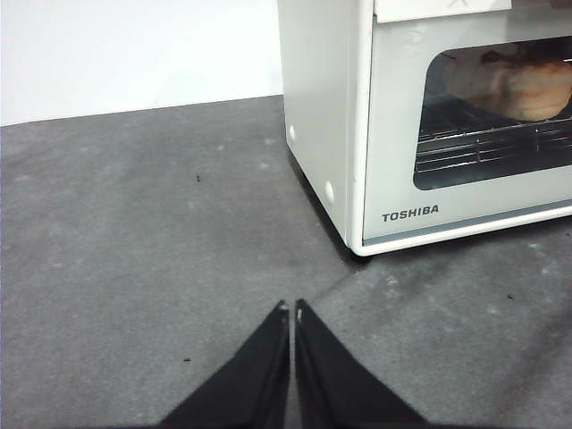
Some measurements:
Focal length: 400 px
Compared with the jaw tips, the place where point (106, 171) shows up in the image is higher.
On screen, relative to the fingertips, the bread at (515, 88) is higher.
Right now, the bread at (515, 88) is 245 mm from the gripper tips.
